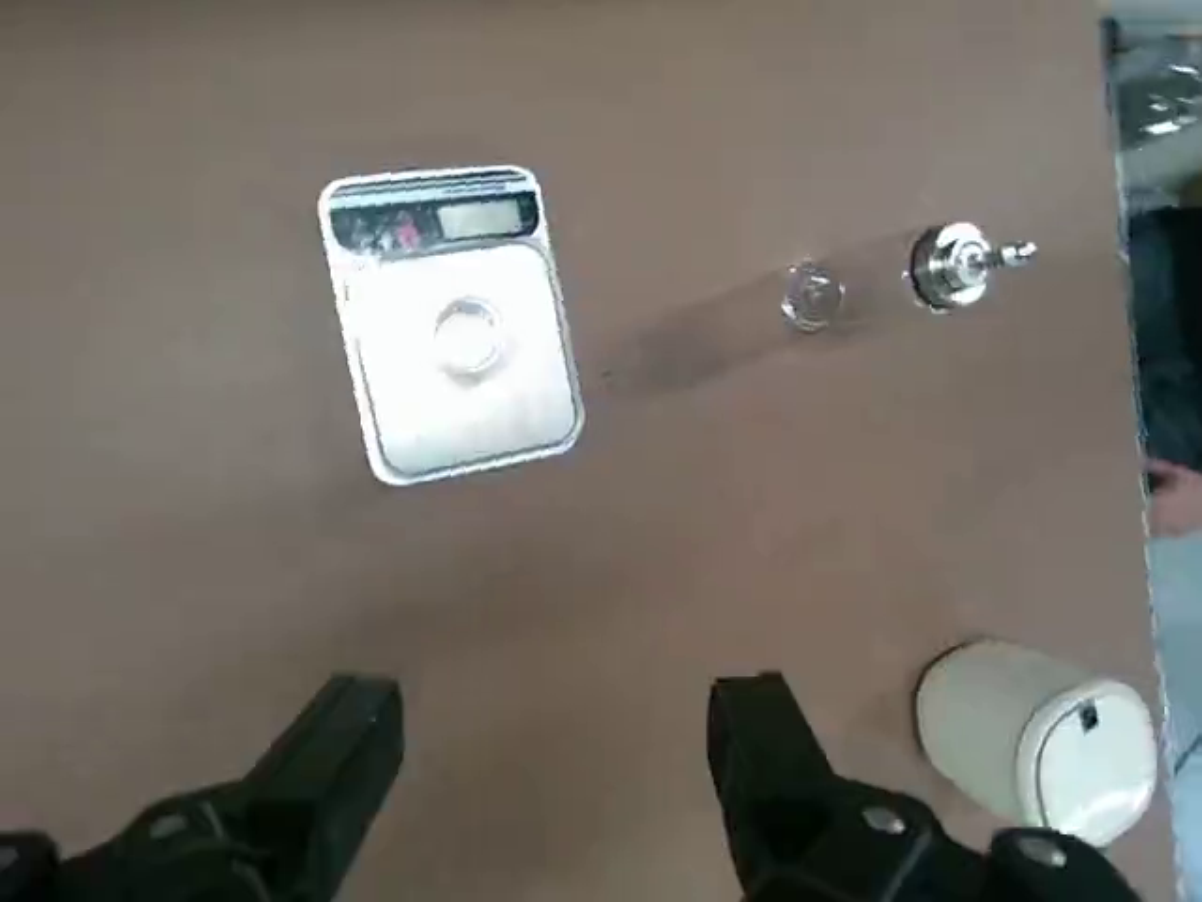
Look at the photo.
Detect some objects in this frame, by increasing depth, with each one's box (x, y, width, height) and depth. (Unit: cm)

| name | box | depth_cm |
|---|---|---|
| silver metal knob | [911, 222, 126, 90] | 44.3 |
| silver digital scale | [319, 167, 265, 318] | 48.7 |
| white cylindrical container | [917, 641, 240, 205] | 54.9 |
| small clear glass | [781, 259, 64, 74] | 59.2 |

